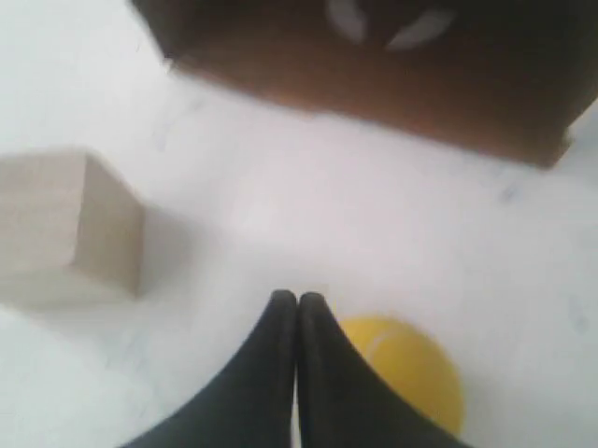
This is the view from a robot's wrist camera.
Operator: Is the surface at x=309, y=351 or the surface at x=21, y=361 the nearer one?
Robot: surface at x=309, y=351
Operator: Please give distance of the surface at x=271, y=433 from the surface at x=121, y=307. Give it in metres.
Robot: 0.185
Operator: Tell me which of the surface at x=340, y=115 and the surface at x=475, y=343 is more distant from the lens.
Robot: surface at x=340, y=115
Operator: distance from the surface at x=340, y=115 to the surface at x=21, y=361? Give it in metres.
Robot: 0.207
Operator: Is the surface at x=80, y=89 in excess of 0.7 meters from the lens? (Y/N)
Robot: N
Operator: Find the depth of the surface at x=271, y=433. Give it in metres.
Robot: 0.060
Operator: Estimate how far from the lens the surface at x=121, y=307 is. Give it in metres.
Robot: 0.225
